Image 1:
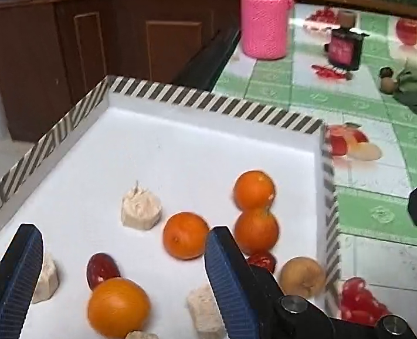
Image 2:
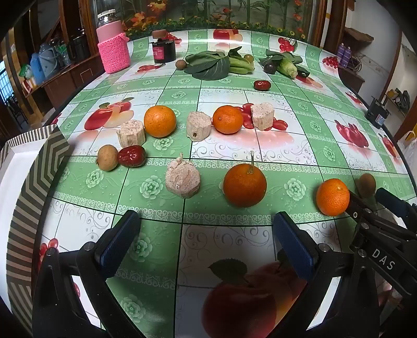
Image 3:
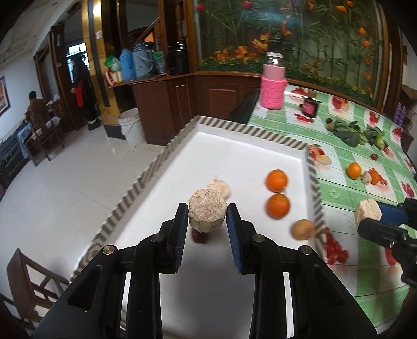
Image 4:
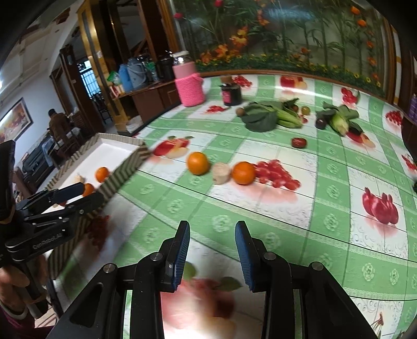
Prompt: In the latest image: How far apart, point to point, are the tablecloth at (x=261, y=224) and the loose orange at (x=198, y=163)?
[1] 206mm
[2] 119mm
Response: [2]

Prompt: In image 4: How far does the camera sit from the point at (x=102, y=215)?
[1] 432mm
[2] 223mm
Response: [2]

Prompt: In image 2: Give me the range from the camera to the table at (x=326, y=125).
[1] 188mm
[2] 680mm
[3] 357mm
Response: [1]

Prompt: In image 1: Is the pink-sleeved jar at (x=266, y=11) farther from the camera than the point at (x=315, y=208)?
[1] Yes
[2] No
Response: [1]

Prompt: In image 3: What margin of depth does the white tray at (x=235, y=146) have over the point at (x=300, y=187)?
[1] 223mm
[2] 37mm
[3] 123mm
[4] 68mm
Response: [4]

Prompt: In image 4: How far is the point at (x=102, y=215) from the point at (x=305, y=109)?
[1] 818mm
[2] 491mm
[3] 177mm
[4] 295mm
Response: [2]

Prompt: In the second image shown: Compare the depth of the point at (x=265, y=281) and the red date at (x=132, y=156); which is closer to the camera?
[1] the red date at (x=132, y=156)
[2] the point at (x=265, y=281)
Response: [2]

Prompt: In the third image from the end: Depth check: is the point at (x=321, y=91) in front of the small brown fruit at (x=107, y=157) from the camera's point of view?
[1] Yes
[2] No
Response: [2]

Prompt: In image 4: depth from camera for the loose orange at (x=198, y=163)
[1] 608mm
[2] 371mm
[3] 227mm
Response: [3]

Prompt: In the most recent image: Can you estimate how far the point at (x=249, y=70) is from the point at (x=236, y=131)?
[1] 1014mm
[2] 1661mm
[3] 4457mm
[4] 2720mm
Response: [1]

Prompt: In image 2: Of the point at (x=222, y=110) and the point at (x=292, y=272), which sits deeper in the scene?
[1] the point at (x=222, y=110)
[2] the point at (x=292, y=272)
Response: [1]

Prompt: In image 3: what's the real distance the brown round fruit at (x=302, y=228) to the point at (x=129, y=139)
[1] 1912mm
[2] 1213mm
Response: [1]

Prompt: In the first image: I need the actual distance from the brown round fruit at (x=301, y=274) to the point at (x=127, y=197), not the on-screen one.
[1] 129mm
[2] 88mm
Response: [1]

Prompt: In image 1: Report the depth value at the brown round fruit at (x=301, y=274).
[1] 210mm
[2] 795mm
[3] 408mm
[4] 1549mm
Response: [1]

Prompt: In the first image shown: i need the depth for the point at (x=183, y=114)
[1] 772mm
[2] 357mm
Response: [2]

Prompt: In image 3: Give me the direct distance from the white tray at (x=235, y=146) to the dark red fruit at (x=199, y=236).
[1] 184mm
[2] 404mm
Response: [1]

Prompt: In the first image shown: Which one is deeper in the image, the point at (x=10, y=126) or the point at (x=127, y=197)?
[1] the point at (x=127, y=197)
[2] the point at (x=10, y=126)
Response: [2]

